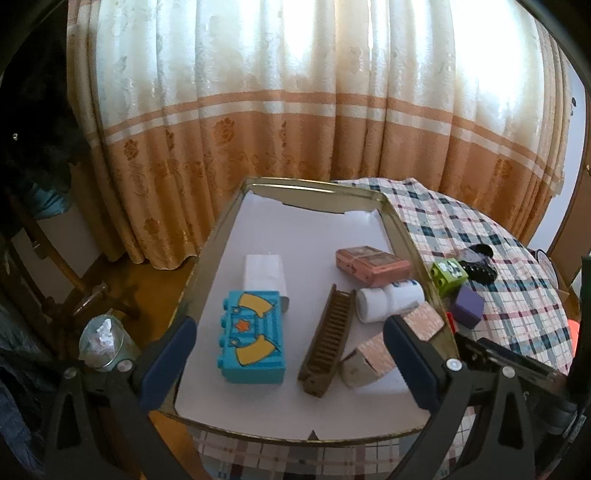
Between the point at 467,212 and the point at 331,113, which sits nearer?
the point at 467,212

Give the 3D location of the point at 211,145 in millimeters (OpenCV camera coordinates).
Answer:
(-244, -279, 592)

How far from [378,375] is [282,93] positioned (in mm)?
597

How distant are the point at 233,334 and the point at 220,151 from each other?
61.4 cm

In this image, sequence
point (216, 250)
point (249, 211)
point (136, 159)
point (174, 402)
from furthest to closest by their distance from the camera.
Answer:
point (136, 159) → point (249, 211) → point (216, 250) → point (174, 402)

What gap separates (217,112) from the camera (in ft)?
1.79

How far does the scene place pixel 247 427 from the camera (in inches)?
4.23

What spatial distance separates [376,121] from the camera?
0.50 meters

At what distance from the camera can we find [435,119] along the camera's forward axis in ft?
1.45

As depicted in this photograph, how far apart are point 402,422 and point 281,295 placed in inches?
5.56

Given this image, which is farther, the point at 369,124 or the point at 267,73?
the point at 369,124

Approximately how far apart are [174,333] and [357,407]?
131mm

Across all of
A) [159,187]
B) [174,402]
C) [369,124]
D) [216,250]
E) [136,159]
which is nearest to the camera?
[174,402]

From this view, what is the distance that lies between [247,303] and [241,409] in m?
0.08

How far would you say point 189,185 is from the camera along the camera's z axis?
0.70 m

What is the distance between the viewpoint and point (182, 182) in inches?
27.00

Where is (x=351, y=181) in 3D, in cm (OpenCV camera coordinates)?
(11.0, -11.6, 42.9)

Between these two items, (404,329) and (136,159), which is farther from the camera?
(136,159)

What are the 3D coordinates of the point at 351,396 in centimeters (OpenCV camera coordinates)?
(4.1, 11.1, 13.1)

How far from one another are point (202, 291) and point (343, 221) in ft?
0.68

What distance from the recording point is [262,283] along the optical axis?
0.604ft

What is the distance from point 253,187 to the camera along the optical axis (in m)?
0.31

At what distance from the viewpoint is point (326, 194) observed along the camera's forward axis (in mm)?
313
